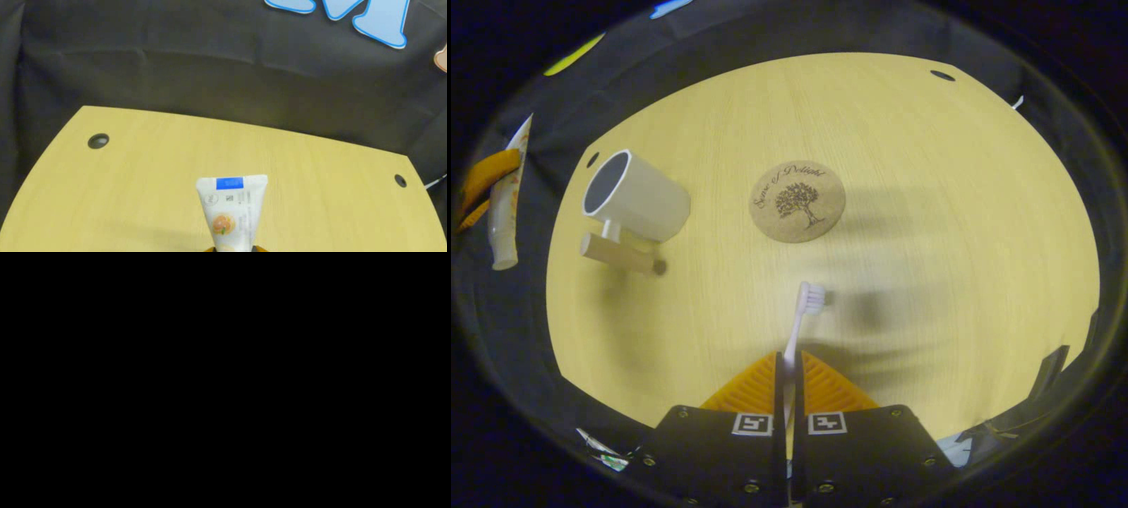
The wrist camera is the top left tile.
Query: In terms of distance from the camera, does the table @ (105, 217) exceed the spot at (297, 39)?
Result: Nope.
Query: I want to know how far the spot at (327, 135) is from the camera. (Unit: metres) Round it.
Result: Roughly 0.62 m from the viewpoint.
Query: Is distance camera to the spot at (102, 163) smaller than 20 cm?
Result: Nope.
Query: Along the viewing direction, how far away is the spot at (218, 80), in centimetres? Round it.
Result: The depth is 59 cm.
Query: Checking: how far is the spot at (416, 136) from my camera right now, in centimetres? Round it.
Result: Depth: 56 cm.
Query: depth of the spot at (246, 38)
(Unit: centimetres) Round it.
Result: Close to 52 cm.
